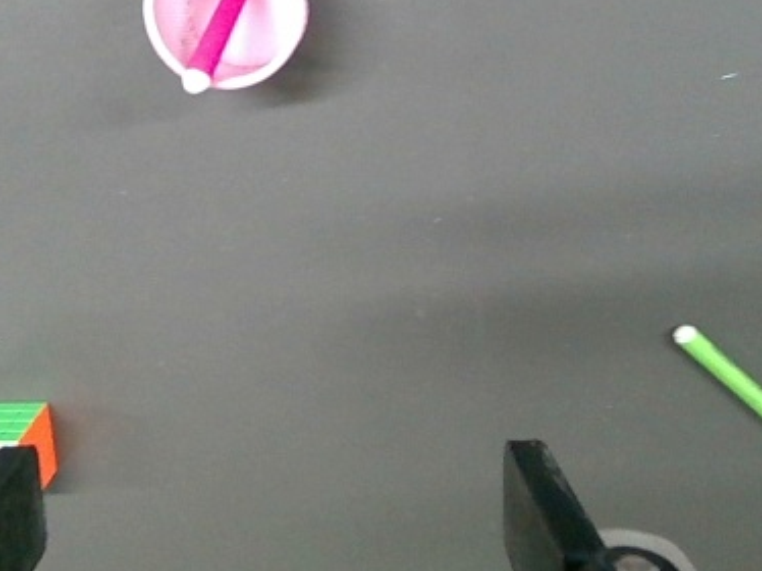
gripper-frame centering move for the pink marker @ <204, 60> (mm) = 59 left / 114 up
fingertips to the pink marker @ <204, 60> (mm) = 324
